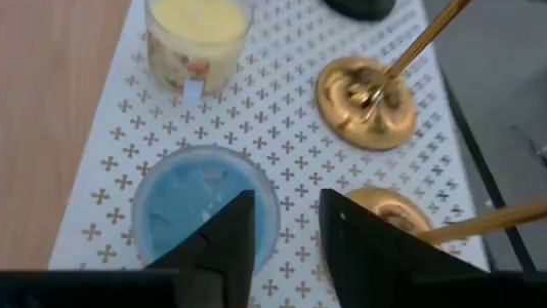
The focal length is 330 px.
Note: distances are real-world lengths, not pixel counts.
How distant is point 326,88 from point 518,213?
0.385ft

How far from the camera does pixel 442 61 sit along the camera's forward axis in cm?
180.0

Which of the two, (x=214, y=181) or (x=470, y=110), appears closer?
(x=214, y=181)

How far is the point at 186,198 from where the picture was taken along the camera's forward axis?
0.375ft

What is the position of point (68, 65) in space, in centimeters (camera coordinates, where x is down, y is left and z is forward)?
(-8.6, 20.0, 30.7)

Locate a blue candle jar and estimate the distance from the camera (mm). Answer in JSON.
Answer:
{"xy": [199, 205], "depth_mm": 115}

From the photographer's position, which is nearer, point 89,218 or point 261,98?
point 89,218

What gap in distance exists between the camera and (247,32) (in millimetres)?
160

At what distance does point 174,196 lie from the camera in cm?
11.4

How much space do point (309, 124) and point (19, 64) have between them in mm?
285

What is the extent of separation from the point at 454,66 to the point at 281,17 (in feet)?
6.233

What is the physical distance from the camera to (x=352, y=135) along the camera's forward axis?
0.193 metres

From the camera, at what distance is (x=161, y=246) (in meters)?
0.108

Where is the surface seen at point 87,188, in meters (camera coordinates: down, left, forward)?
(0.015, 0.083, 0.142)

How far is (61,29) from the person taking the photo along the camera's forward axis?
32.0 cm

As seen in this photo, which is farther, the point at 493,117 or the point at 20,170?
the point at 493,117

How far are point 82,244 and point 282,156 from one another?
0.336 feet

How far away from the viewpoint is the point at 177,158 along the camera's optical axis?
0.391 feet
